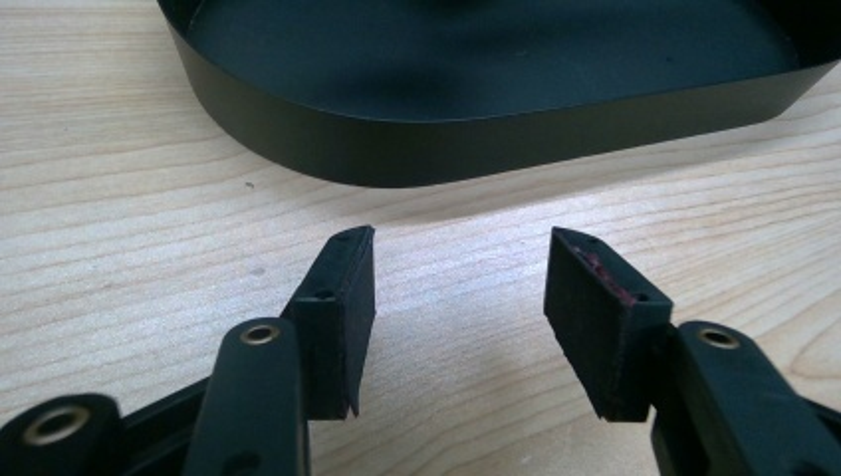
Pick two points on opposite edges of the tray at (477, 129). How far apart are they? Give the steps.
Actual size ≈ 23.4 cm
Opposite edges: (195, 94), (802, 94)
Apparent size = 802 - 195 = 607 px
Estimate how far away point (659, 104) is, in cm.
14.5
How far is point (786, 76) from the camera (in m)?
0.156
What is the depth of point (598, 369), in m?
0.078
